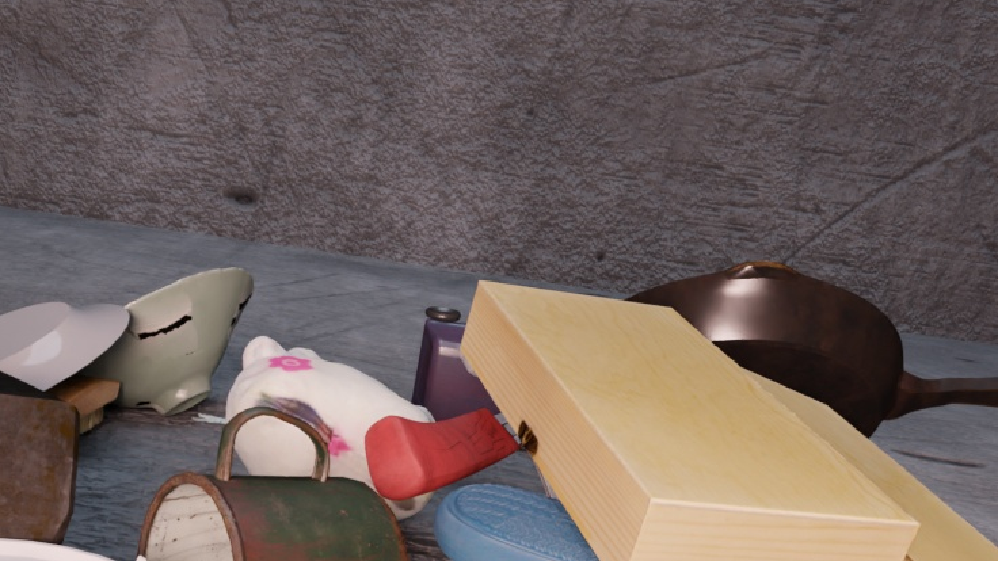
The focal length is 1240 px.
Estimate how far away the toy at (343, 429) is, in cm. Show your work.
Edges: (236, 437), (431, 495)
Actual size ≈ 12.3 cm
Apparent size = √((431 - 236)² + (495 - 437)²) = 203 px
Distance = focal length · actual size / apparent size = 1240 · 12.3 / 203 = 75.1 cm
